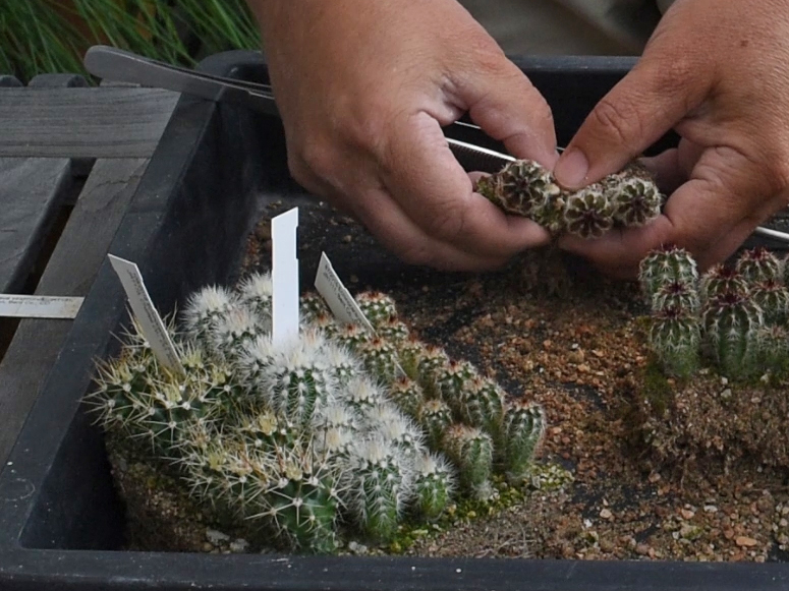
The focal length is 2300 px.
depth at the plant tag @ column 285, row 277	67 centimetres.
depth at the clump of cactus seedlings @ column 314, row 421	65 centimetres.
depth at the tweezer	82 centimetres.
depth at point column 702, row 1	74 centimetres.
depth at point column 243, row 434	65 centimetres.
